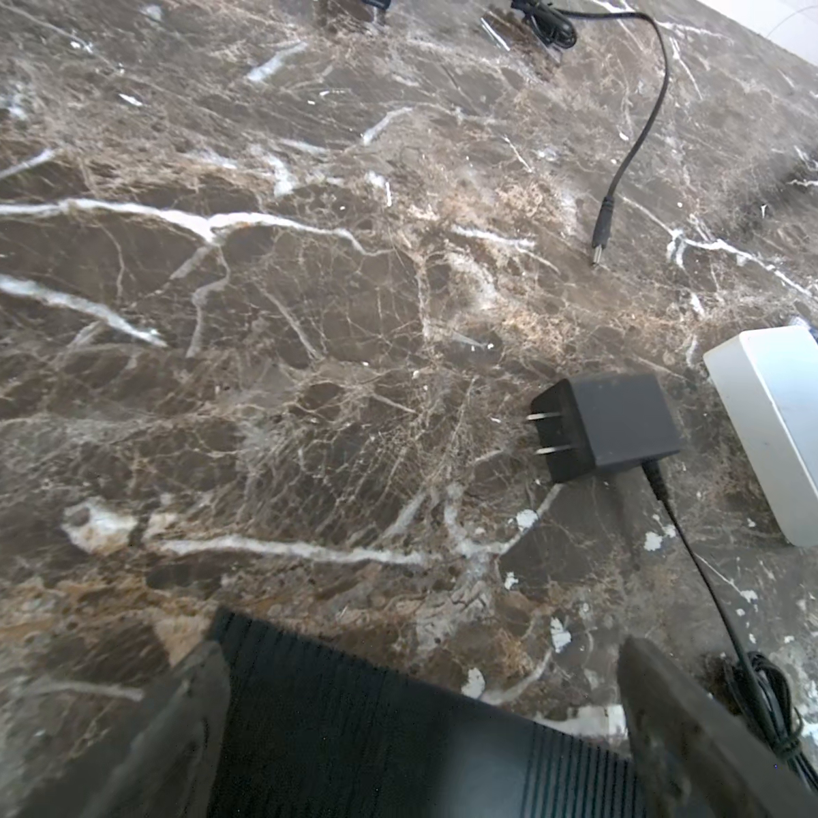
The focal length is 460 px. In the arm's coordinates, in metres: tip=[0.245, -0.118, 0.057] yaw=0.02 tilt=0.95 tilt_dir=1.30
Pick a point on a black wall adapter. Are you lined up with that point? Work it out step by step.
Black wall adapter: pixel (604, 425)
Spot straight below the gripper: (351, 661)
Gap right in the image: about 0.085 m
Gap up in the image: about 0.073 m
Image right, in the arm's axes = (cos(yaw), sin(yaw)) = (cos(0.02), sin(0.02)) = (1.000, 0.020)
Image up, in the arm's axes = (-sin(yaw), cos(yaw)) = (-0.020, 1.000)
Move = gap right * image right + gap up * image up = 0.085 * (1.000, 0.020) + 0.073 * (-0.020, 1.000) = (0.084, 0.075) m
Goal = tip + move = (0.245, -0.118) + (0.084, 0.075) = (0.329, -0.043) m
Distance to move = sqrt(0.084^2 + 0.075^2) = 0.113 m
Lined up (within 0.02 m)? 0.113 >= 0.02, so no
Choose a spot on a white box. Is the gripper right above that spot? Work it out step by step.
White box: pixel (799, 431)
Spot straight below the gripper: (351, 661)
Gap right in the image: about 0.215 m
Gap up in the image: about 0.090 m
Image right, in the arm's axes = (cos(yaw), sin(yaw)) = (cos(0.02), sin(0.02)) = (1.000, 0.020)
Image up, in the arm's axes = (-sin(yaw), cos(yaw)) = (-0.020, 1.000)
Move = gap right * image right + gap up * image up = 0.215 * (1.000, 0.020) + 0.090 * (-0.020, 1.000) = (0.213, 0.094) m
Goal = tip + move = (0.245, -0.118) + (0.213, 0.094) = (0.458, -0.024) m
Distance to move = sqrt(0.213^2 + 0.094^2) = 0.233 m
Lined up (within 0.02 m)? 0.233 >= 0.02, so no
